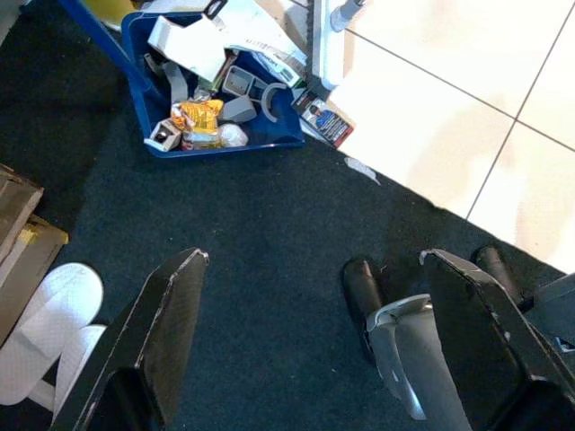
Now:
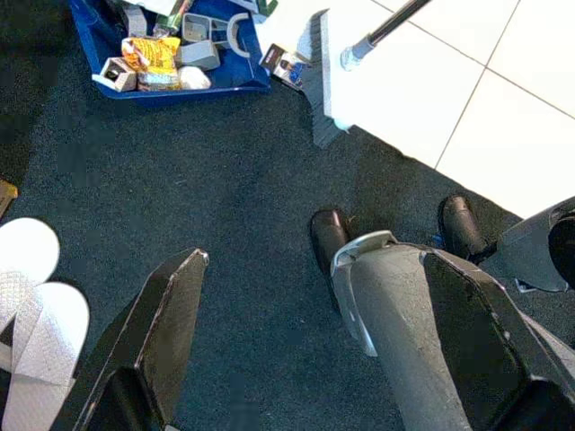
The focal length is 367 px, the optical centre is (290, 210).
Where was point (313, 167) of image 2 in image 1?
[344, 217]
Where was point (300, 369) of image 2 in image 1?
[331, 420]
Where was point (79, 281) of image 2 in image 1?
hidden
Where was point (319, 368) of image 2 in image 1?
[350, 420]
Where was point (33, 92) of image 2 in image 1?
[87, 146]
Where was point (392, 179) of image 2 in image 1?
[423, 229]
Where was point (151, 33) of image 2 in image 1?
[192, 95]
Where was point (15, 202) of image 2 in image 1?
[65, 248]
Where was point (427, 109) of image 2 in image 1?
[457, 161]
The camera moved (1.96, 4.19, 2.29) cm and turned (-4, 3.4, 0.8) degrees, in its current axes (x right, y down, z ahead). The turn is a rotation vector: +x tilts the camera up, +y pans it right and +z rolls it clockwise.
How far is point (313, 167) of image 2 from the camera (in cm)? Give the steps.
In image 1: (344, 217)
Lens distortion: small
With the camera's turn undone = (344, 217) rotated by (4, -3.4, -0.8) degrees = (322, 191)
Parallax in y = 191 - 167 = 24 px
Pixels from centre = 191 - 210 = -19 px
Depth = (focal length * move down - pixels from centre * move ahead) / parallax = (367 * 4.19 - (-19) * 2.29) / 24 = (1537.73 - (-43.51)) / 24 = 1581.24 / 24 = 65.9 cm
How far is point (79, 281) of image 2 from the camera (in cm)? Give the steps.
In image 1: hidden, so can't triangulate
Depth: about 61.1 cm
